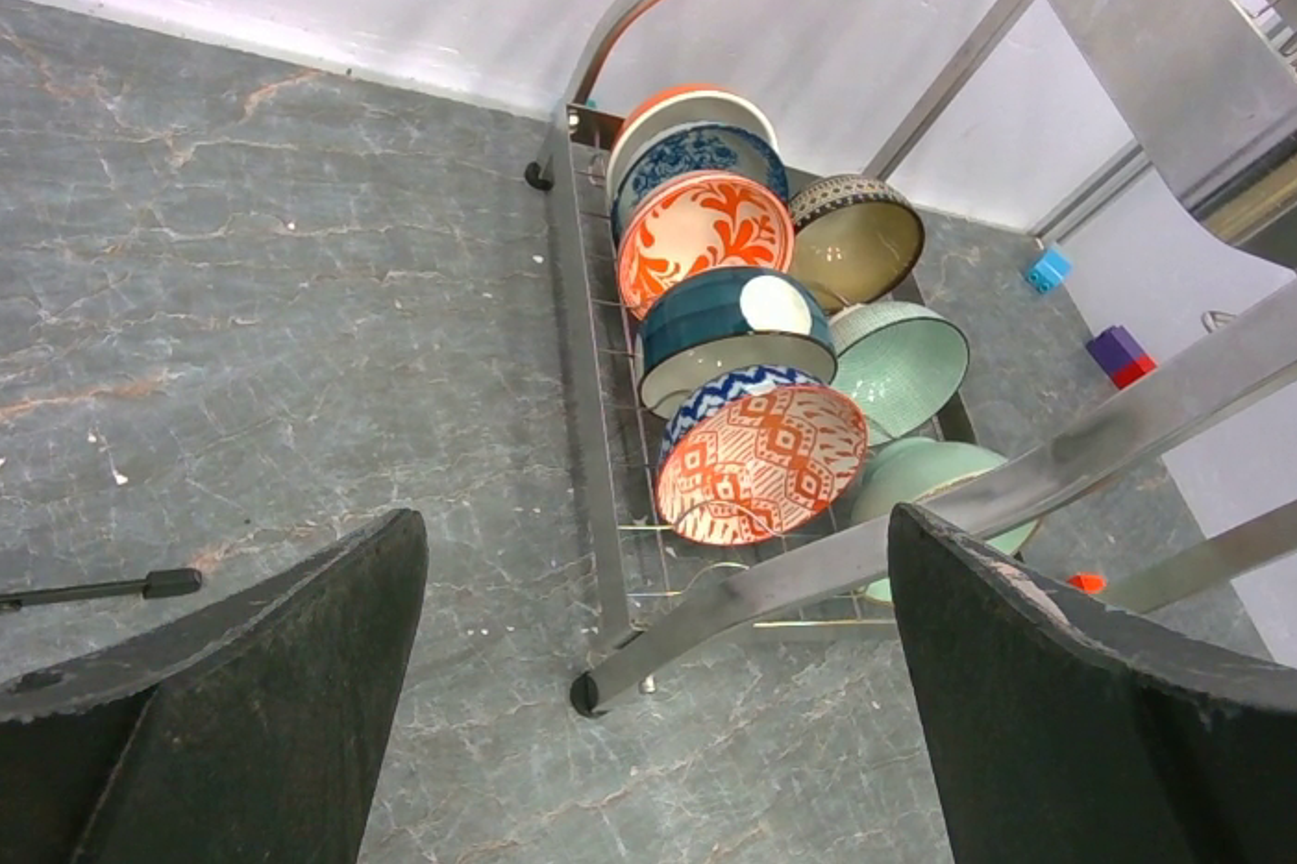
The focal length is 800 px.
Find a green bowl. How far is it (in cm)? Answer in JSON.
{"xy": [920, 465], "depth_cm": 43.5}
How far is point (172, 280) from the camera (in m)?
0.43
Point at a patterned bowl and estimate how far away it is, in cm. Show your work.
Position in the image: (713, 221)
Edges: (619, 261), (783, 205)
Apparent size = sqrt((783 - 619)^2 + (261 - 205)^2) = 173 px
Actual size ≈ 10.7 cm
Depth = focal length * actual size / apparent size = 800 * 10.7 / 173 = 49.5 cm
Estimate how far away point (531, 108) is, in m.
0.64
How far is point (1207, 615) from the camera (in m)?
0.70
